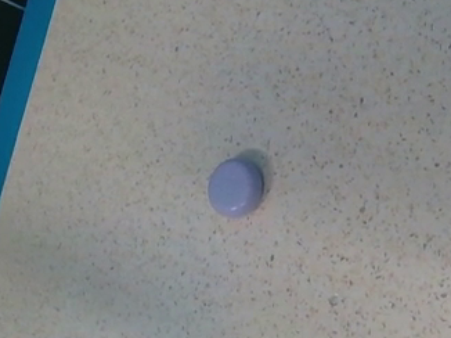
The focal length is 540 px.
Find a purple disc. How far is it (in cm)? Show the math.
Location: (235, 186)
Opposite edges: (236, 157), (236, 218)
Apparent span = 218 - 157 = 61 px
Actual span ≈ 5.0 cm
Distance = focal length × actual span / apparent span = 540 × 5.0 / 61 = 44.3 cm
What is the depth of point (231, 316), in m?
0.450
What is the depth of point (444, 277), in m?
0.366
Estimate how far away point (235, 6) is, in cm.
49.2
